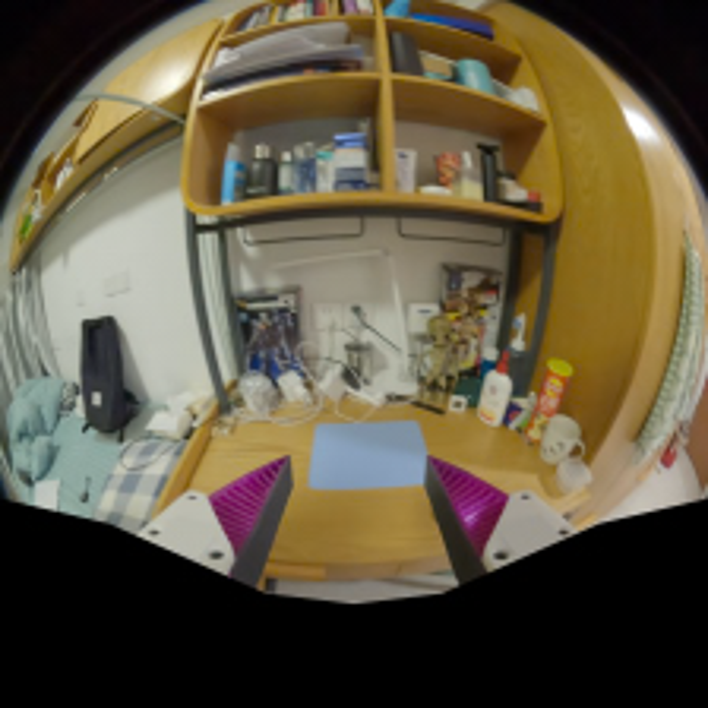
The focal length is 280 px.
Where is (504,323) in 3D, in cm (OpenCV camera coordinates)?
(49.2, -9.6, 81.4)

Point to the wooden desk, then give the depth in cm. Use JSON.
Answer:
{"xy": [355, 532], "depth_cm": 42.4}

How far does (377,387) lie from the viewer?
81.8 centimetres

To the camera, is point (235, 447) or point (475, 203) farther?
point (235, 447)

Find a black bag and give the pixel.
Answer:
(105, 374)

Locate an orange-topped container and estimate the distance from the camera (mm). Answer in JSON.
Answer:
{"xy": [551, 387], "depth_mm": 512}

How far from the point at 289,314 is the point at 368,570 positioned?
2.184 feet

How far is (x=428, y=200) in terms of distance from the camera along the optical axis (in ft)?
1.50

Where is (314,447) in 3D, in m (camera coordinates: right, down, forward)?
(-0.096, 0.225, 0.631)

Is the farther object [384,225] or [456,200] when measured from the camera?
[384,225]

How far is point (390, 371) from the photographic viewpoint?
904 millimetres

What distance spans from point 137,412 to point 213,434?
0.63m

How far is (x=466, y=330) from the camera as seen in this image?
31.27 inches

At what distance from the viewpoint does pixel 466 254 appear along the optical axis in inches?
30.01

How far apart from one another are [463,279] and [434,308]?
121 millimetres

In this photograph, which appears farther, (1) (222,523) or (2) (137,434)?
(2) (137,434)

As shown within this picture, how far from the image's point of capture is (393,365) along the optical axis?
36.35 inches

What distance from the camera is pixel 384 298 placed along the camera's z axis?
82.6cm

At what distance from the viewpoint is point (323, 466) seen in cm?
57.5

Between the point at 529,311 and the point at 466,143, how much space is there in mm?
547
